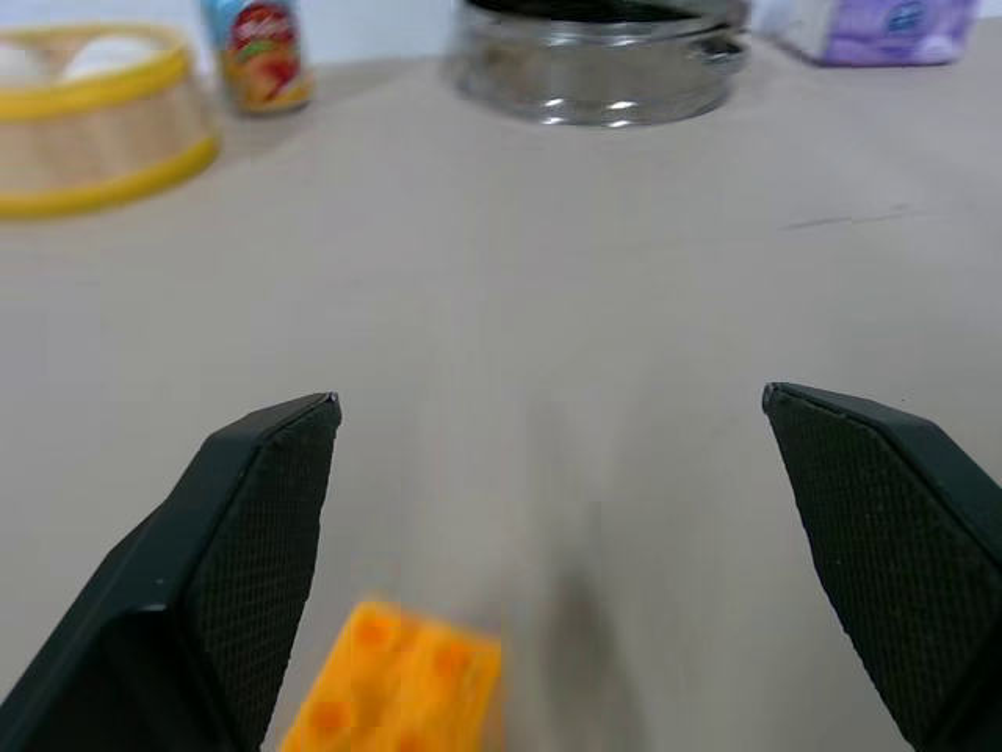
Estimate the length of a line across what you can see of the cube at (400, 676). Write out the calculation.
Actual span ≈ 3.8 cm
Endpoints: (318, 676), (501, 676)
Span in pixels = 501 - 318 = 183 px
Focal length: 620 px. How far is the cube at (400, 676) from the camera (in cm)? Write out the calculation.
Depth = focal length · actual span / span in pixels = 620 · 3.8 / 183 = 12.9 cm
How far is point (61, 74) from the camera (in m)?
0.375
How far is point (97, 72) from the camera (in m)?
0.331
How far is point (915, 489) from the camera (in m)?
0.067
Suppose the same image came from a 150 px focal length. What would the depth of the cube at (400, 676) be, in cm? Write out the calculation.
Depth = focal length · actual span / span in pixels = 150 · 3.8 / 183 = 3.1 cm
